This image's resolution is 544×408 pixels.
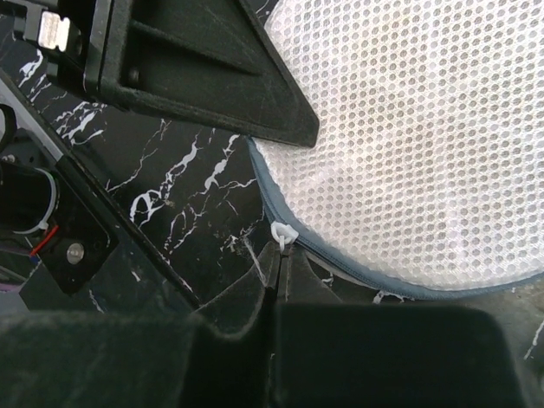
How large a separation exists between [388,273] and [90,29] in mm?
135

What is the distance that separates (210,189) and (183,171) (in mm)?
34

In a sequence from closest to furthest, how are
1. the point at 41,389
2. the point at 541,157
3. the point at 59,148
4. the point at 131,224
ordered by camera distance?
the point at 41,389, the point at 541,157, the point at 131,224, the point at 59,148

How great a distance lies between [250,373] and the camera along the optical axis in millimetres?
62

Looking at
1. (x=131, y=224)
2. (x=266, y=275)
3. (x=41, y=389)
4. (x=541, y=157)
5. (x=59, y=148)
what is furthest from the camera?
(x=59, y=148)

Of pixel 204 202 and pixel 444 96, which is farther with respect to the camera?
pixel 204 202

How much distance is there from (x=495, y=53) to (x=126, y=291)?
1.055 ft

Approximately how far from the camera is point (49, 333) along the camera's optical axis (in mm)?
34

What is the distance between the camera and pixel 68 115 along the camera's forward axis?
1.359ft

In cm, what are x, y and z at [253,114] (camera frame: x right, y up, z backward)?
(-0.7, 3.5, -14.7)

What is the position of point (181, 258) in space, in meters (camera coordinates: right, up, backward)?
(-0.075, -0.046, -0.319)

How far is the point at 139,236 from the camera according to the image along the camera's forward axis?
1.127ft

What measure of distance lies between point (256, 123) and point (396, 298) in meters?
0.163

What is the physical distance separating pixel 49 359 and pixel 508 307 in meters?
0.253

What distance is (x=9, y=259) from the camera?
0.401m

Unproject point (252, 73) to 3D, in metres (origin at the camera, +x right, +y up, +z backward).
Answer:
(-0.007, 0.050, -0.145)

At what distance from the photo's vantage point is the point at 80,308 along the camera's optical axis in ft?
1.152

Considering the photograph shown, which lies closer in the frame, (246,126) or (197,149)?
(246,126)

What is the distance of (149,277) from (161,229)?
0.138ft

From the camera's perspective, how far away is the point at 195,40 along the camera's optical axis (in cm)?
13.5

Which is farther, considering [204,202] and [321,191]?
[204,202]

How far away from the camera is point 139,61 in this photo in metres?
0.130

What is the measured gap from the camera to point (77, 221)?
1.210ft
